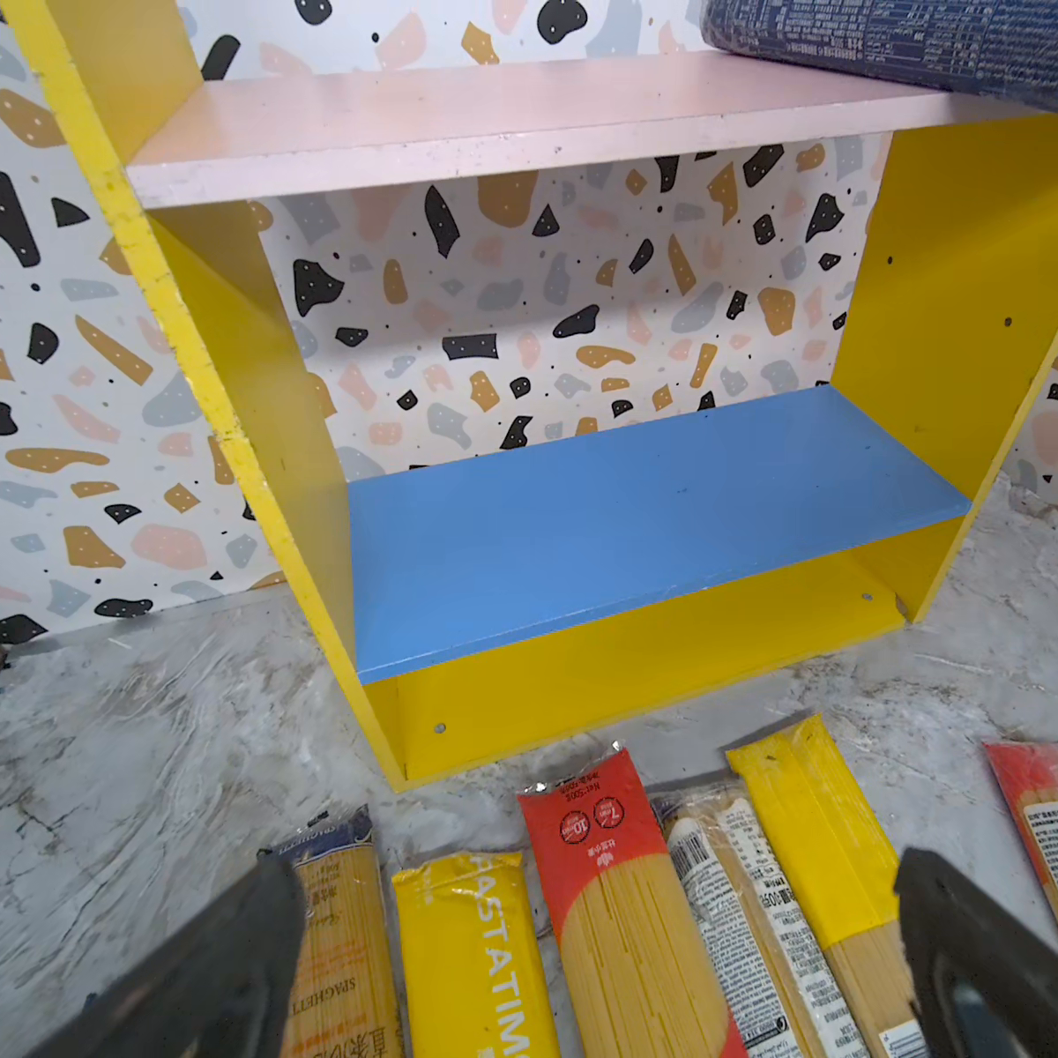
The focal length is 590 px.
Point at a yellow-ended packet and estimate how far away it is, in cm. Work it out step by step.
Pixel: (465, 909)
Edge pixels: (404, 967), (539, 951)
Size in the image = sqrt((539 - 404)^2 + (967 - 951)^2) = 136 px
Physical size: about 8.3 cm
Depth = focal length * physical size / size in the image = 590 * 8.3 / 136 = 36.0 cm
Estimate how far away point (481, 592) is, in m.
0.424
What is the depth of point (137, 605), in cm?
61.5
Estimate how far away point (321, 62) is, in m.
0.418
